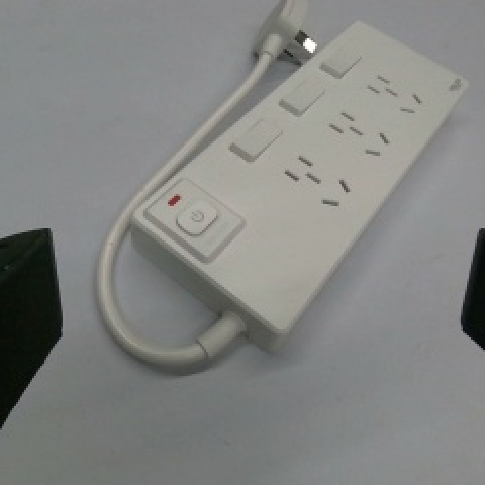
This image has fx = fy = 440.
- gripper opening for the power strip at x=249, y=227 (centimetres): 8.5
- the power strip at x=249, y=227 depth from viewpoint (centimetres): 19.8
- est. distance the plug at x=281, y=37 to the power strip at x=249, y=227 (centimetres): 14.5
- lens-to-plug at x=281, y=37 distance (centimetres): 27.3
